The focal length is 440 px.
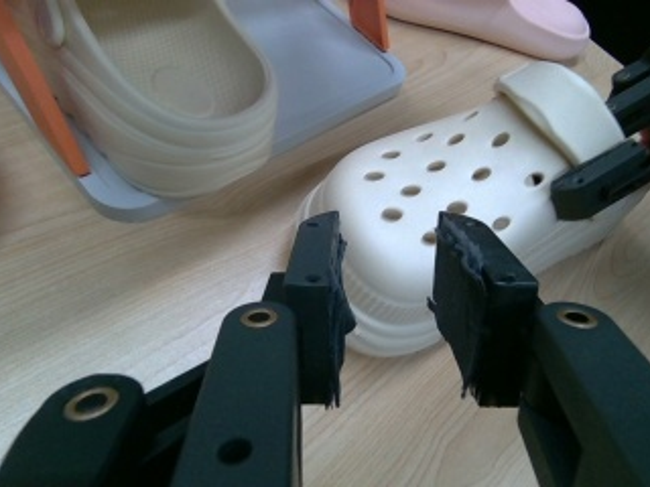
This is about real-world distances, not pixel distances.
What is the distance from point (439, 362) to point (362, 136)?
0.16 meters

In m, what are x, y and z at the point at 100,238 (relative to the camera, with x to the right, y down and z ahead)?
(-0.109, -0.002, 0.220)

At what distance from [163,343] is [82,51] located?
0.437ft

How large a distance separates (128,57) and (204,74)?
39 millimetres

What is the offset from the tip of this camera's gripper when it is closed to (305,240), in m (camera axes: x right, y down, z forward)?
(-0.019, -0.003, -0.017)

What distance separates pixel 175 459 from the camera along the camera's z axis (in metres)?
0.06

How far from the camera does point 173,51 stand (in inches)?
9.41

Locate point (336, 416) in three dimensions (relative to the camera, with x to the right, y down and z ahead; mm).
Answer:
(5, 80, 202)

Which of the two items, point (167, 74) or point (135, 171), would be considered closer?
point (135, 171)

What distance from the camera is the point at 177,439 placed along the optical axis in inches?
2.55

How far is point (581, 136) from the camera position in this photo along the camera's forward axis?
0.19 meters

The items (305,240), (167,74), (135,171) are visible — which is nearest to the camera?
(305,240)

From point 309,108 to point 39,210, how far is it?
0.538 feet

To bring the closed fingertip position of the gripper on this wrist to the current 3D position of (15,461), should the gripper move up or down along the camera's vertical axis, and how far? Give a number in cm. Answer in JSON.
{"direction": "down", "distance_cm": 2.2}

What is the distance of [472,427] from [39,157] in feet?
0.86

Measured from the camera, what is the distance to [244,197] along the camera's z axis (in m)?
0.25

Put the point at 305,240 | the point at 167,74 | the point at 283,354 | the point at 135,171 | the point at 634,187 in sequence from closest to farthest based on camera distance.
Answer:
the point at 283,354, the point at 305,240, the point at 634,187, the point at 135,171, the point at 167,74

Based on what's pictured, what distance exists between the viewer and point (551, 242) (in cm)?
21.4

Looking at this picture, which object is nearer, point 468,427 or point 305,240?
point 305,240

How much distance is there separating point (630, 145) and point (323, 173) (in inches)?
6.41

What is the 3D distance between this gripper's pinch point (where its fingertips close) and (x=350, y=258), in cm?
6.7

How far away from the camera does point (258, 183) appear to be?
0.26m

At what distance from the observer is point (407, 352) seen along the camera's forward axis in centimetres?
20.6

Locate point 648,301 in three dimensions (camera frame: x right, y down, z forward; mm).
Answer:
(221, 40, 289)

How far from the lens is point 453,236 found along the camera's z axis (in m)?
0.10

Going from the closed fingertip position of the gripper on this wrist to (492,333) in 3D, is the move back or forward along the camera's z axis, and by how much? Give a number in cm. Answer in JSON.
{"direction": "back", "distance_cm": 3.2}
